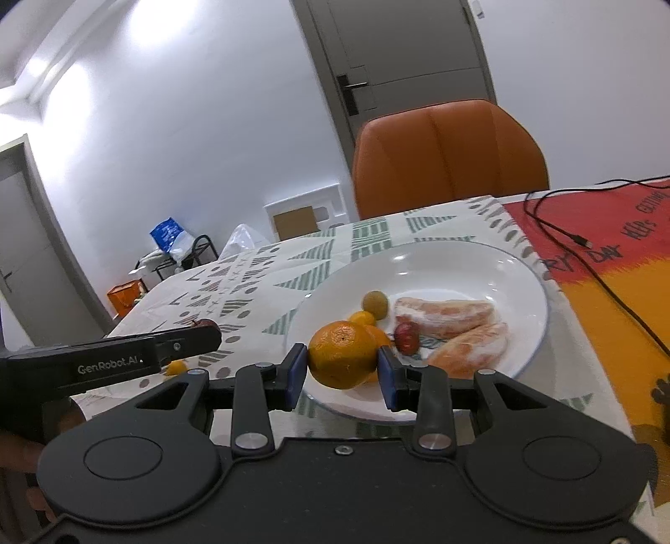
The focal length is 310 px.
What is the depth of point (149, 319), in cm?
45.7
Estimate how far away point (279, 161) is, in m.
1.646
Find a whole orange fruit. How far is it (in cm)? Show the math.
Location: (343, 350)
Opposite edges: (342, 321), (342, 388)
Span in pixels = 388 − 321 = 67 px
Physical span ≈ 2.9 cm
Depth = focal length × physical span ÷ span in pixels = 310 × 2.9 ÷ 67 = 13.4 cm
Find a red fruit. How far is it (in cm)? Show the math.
Location: (405, 335)
Opposite edges: (405, 322), (407, 355)
Span in pixels = √((407 − 405)² + (355 − 322)²) = 33 px
Physical span ≈ 2.5 cm
Depth = focal length × physical span ÷ span in pixels = 310 × 2.5 ÷ 33 = 23.5 cm
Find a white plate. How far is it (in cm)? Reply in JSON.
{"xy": [429, 270], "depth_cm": 29.6}
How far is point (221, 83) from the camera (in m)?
1.416
